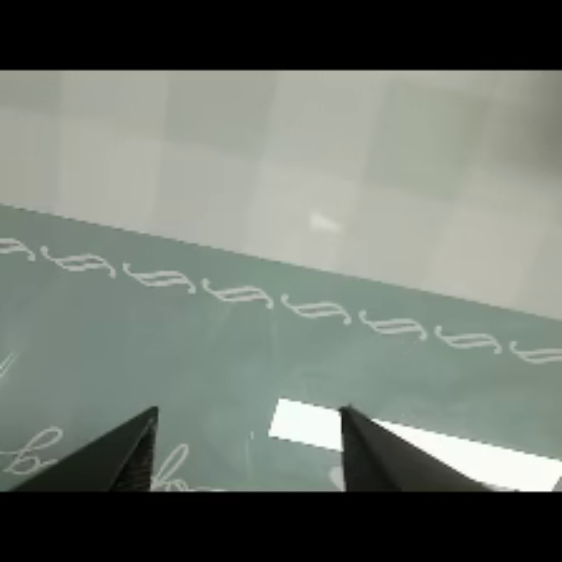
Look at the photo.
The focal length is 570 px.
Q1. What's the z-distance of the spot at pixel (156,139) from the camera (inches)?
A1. 8.9 inches

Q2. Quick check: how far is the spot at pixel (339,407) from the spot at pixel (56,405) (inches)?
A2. 5.6 inches

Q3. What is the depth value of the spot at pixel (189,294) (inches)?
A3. 10.2 inches

